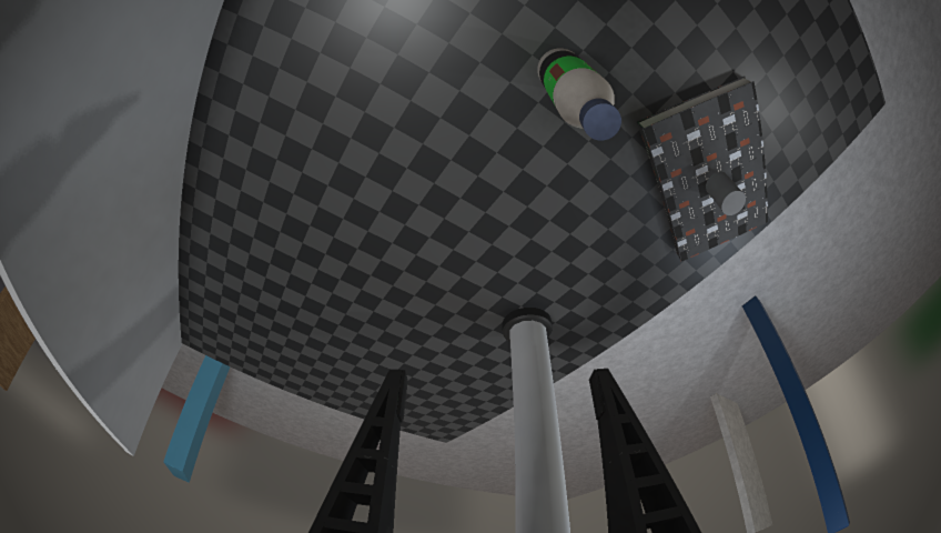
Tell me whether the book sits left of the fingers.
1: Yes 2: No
2
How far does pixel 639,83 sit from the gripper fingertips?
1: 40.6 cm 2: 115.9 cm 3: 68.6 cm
1
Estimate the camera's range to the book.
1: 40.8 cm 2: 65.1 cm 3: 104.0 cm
1
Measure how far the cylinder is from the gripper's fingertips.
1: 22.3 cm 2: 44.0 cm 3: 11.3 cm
2
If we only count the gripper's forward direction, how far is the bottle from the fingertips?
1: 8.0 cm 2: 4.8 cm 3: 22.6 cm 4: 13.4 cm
3
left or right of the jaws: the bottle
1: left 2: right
2
